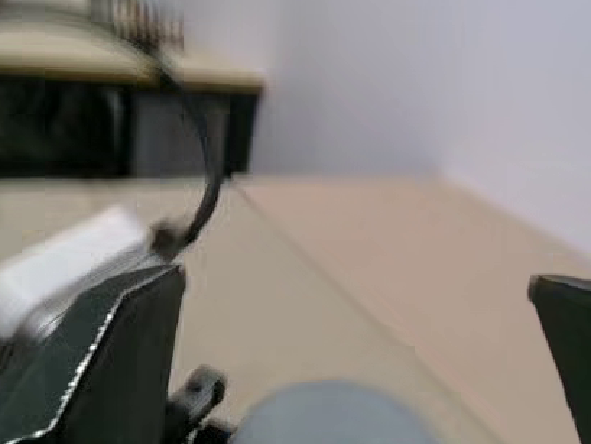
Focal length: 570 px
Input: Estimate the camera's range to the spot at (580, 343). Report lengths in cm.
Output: 8.5cm
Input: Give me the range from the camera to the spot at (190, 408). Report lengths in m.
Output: 0.201m
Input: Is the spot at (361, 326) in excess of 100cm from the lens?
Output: no
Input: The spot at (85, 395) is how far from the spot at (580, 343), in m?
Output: 0.070m
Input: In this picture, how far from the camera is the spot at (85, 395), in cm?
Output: 6.3cm
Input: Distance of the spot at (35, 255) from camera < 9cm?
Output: no
